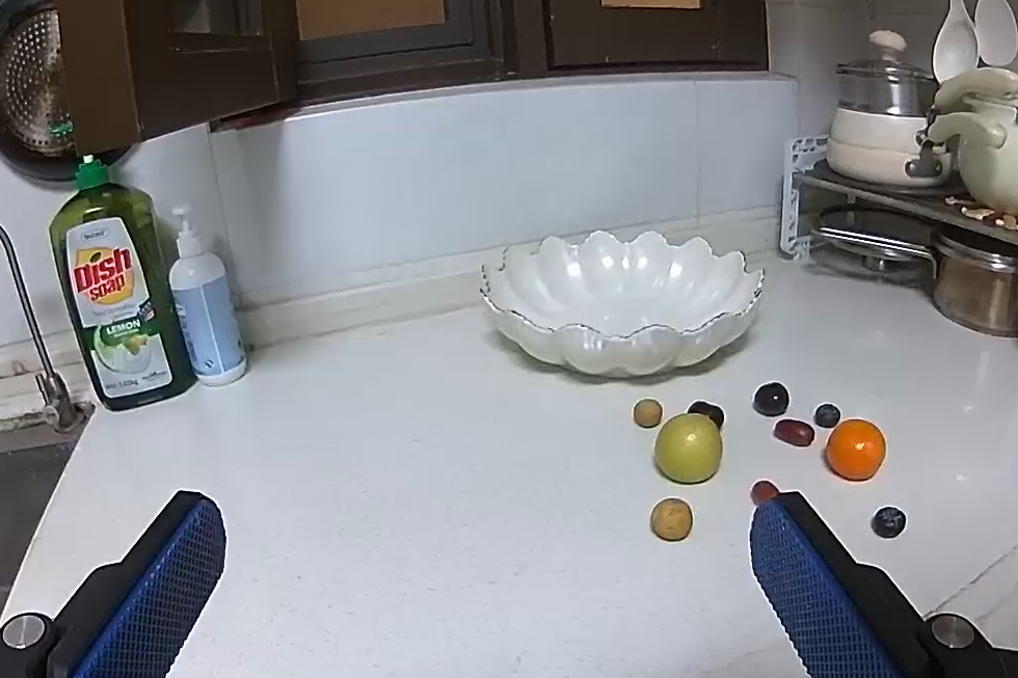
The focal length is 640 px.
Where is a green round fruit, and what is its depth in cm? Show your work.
Pixel: (688, 444)
Opposite edges: (688, 413), (688, 483)
Apparent size = 483 − 413 = 70 px
True size ≈ 4.8 cm
Depth = focal length × true size ÷ apparent size = 640 × 4.8 ÷ 70 = 43.9 cm
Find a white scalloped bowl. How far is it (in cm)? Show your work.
Pixel: (607, 308)
Opposite edges: (486, 304), (757, 304)
Apparent size = 757 − 486 = 271 px
True size ≈ 26.9 cm
Depth = focal length × true size ÷ apparent size = 640 × 26.9 ÷ 271 = 63.5 cm
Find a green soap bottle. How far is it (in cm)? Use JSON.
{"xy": [105, 239], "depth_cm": 52.5}
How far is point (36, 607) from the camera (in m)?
0.323
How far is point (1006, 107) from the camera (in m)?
0.483
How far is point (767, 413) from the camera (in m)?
0.482
